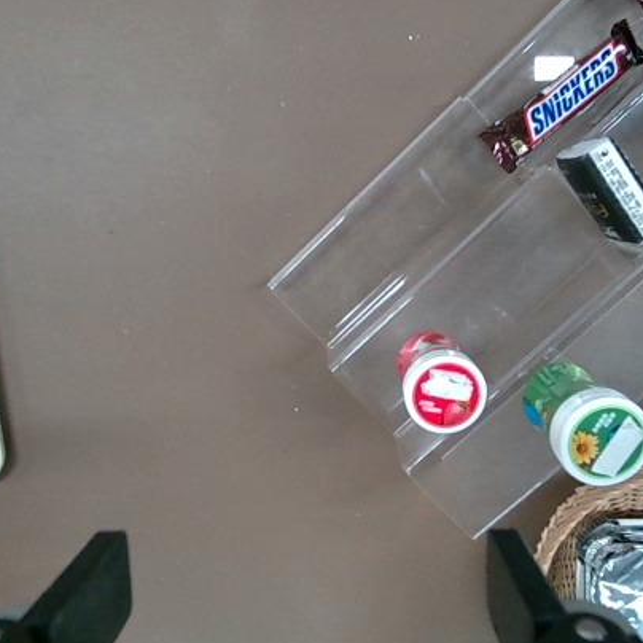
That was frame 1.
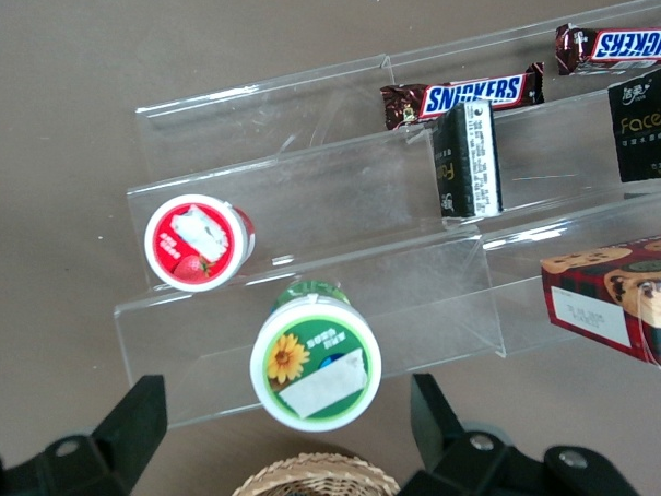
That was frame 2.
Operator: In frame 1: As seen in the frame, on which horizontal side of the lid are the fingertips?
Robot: left
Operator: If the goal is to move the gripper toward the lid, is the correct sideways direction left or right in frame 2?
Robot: left
